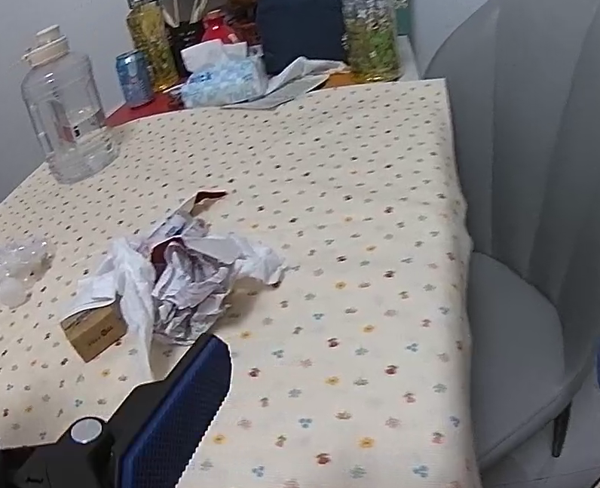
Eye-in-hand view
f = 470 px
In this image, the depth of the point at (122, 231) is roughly 49 cm.
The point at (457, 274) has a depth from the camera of 35 cm.
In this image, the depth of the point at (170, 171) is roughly 59 cm.
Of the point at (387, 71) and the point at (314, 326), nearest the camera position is the point at (314, 326).
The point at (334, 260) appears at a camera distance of 37 cm.
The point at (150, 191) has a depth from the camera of 55 cm.
